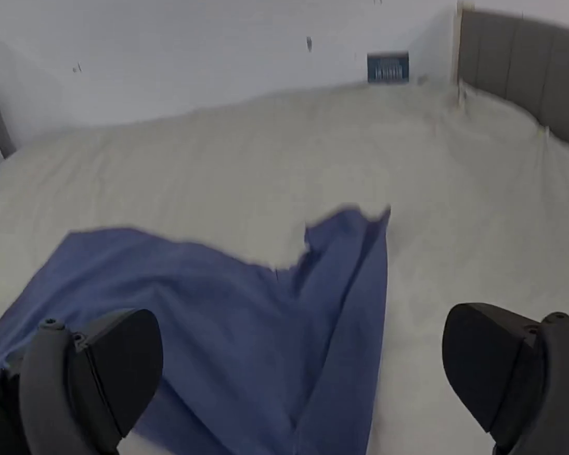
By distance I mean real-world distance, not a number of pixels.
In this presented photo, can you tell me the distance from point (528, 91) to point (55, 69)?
5.705ft

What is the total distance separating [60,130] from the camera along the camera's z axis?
43.17 inches

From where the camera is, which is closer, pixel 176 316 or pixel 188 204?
pixel 176 316

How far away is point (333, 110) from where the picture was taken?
80.7cm

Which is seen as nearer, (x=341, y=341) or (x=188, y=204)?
(x=341, y=341)

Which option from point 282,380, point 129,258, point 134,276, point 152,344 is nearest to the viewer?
point 152,344

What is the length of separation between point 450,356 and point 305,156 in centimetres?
57.7

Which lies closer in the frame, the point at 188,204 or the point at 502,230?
the point at 502,230

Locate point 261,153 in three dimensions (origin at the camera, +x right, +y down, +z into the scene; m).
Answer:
(-0.053, -0.169, 0.663)

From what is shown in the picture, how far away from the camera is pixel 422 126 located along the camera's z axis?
0.655 m

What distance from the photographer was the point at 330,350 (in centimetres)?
30.6

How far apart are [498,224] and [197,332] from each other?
1.529ft

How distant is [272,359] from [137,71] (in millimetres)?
1129

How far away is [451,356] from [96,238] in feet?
1.898

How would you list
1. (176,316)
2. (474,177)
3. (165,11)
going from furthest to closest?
(165,11) → (474,177) → (176,316)

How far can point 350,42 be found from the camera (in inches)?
36.39

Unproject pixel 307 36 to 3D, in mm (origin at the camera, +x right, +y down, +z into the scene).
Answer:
(76, -684, 909)

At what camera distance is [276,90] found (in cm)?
104.3

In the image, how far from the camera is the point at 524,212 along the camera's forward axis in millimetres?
395

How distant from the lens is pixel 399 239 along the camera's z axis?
16.62 inches

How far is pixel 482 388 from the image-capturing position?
0.223 ft

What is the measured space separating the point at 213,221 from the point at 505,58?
90.3 centimetres

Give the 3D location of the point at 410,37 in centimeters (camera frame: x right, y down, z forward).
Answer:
(48.7, -71.9, 90.0)
